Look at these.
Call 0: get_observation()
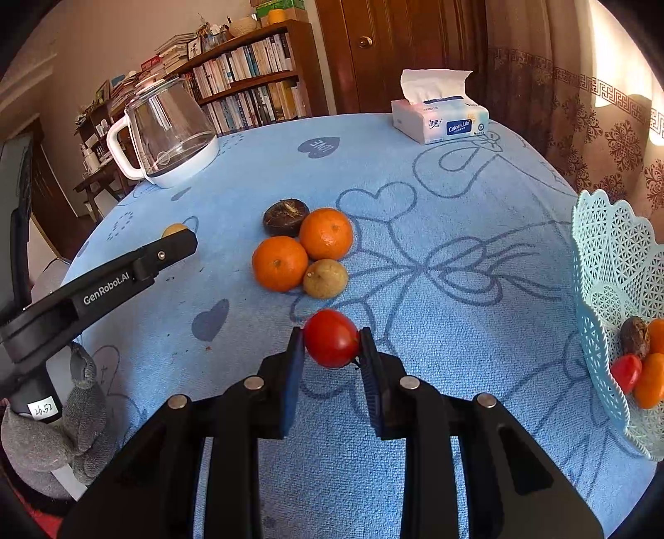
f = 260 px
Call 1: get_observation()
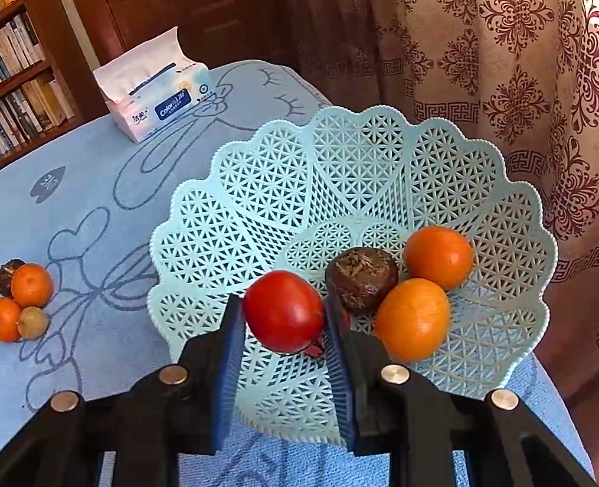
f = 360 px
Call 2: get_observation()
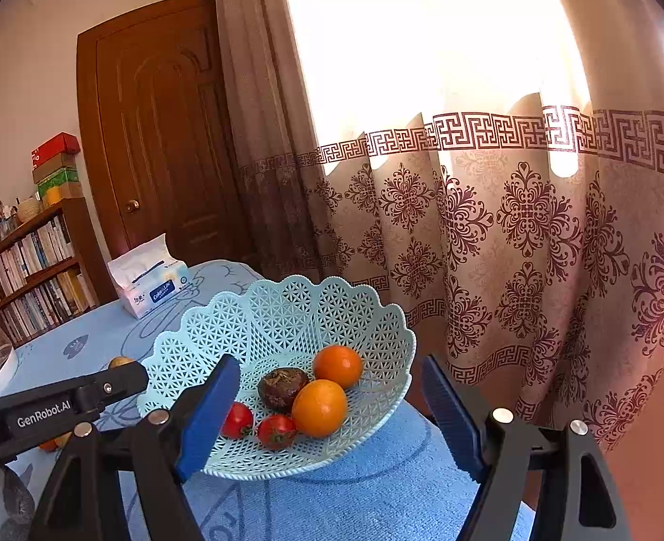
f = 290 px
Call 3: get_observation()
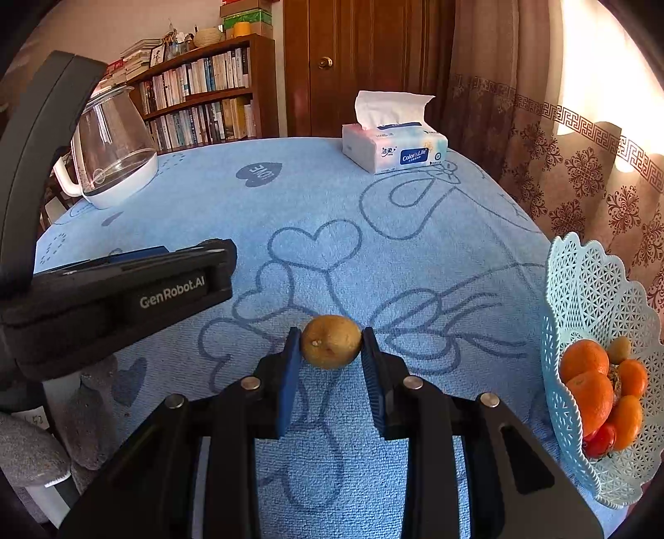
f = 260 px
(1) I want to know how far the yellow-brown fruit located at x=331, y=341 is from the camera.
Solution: 10.8 centimetres
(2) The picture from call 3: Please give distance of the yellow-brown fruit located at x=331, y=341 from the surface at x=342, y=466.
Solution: 6.4 centimetres
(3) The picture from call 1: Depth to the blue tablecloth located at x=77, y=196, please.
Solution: 34.9 centimetres
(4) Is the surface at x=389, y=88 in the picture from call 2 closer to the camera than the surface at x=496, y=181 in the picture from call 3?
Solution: yes
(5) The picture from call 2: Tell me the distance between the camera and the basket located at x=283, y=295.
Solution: 29.9 centimetres
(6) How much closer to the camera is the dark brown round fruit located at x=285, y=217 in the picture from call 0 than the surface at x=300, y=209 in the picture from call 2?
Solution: 85.0 centimetres
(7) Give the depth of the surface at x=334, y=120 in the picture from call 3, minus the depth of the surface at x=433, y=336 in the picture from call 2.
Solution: 43.0 centimetres
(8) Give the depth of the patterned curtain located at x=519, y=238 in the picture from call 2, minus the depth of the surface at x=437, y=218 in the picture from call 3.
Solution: 14.9 centimetres
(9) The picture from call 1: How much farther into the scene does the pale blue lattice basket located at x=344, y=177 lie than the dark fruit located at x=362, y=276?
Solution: 6.8 centimetres
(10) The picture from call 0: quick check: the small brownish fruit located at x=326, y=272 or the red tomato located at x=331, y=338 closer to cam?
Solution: the red tomato
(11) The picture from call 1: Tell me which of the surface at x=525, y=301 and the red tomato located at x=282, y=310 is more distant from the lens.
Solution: the surface at x=525, y=301
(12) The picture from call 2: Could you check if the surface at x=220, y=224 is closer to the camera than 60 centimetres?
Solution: no
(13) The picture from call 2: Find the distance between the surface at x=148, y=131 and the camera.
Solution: 108.2 centimetres
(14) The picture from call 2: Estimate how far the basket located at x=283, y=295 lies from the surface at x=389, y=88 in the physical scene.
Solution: 49.6 centimetres
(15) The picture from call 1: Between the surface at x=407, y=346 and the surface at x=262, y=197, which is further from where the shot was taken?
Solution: the surface at x=262, y=197
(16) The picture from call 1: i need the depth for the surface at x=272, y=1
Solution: 113.7 centimetres
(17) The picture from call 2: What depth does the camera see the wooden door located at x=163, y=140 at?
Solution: 113.2 centimetres
